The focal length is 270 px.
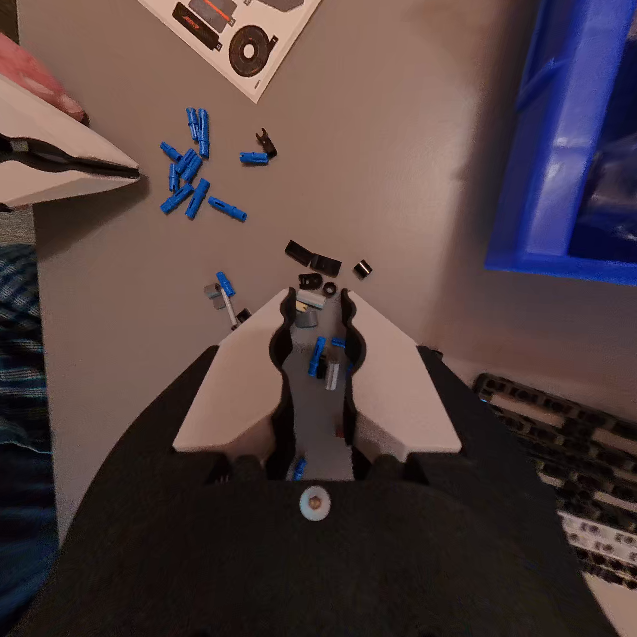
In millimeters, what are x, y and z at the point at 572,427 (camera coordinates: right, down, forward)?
(130, 56, 136)

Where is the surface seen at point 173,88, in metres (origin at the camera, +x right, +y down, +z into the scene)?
(-0.085, -0.135, 0.157)

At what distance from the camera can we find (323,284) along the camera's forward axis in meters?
0.16

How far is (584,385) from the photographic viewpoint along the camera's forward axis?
0.14m

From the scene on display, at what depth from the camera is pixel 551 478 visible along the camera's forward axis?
146 mm

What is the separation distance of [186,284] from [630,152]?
0.20 metres

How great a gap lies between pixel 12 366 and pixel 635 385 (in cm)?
42.6

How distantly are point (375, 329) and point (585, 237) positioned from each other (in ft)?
0.29

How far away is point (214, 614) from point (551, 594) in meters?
0.05

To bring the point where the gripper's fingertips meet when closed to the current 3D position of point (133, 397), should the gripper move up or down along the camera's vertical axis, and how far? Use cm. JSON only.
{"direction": "down", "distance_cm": 7.3}

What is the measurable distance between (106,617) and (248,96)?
0.659ft

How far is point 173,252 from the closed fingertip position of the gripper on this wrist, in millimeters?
101

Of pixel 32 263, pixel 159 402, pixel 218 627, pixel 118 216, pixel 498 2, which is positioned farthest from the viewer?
pixel 32 263

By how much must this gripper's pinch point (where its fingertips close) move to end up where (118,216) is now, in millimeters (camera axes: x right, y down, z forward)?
(-132, -53, 24)

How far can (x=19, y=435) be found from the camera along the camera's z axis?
0.21 metres

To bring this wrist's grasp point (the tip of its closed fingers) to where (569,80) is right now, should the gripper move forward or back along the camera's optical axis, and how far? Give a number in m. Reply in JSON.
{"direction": "back", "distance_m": 0.071}

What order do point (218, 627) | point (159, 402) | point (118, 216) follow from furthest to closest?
1. point (118, 216)
2. point (159, 402)
3. point (218, 627)

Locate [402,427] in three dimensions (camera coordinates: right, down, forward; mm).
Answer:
(21, 27, 67)

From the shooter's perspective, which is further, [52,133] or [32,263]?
[32,263]

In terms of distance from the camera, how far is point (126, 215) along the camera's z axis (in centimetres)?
17.5

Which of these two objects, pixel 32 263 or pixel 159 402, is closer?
pixel 159 402

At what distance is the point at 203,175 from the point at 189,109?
34 millimetres

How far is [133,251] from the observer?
17.8 cm

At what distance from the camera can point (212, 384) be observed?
3.09 inches

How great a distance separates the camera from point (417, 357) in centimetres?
8.9

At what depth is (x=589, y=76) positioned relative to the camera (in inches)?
3.15
